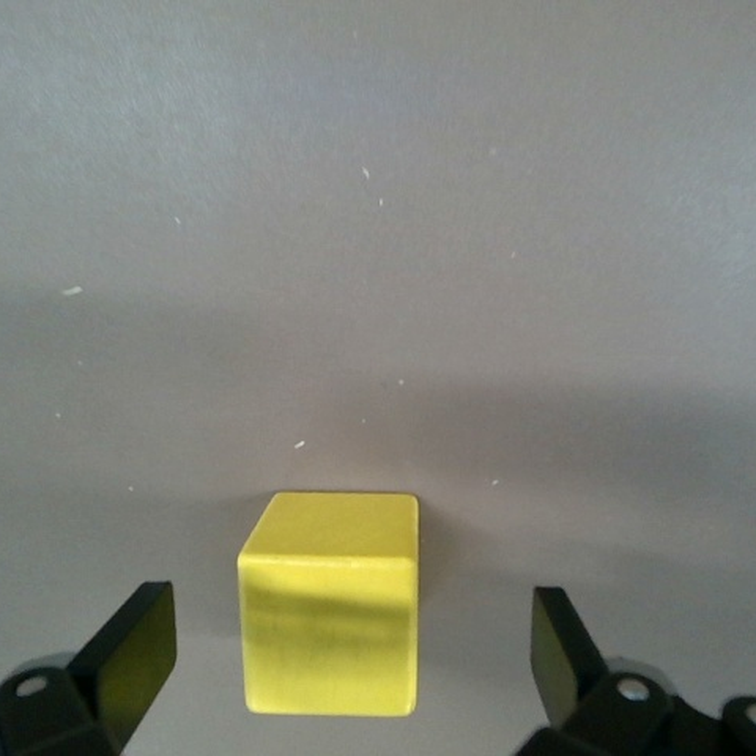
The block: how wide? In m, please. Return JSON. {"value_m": 0.049}
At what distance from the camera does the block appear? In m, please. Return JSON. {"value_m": 0.167}
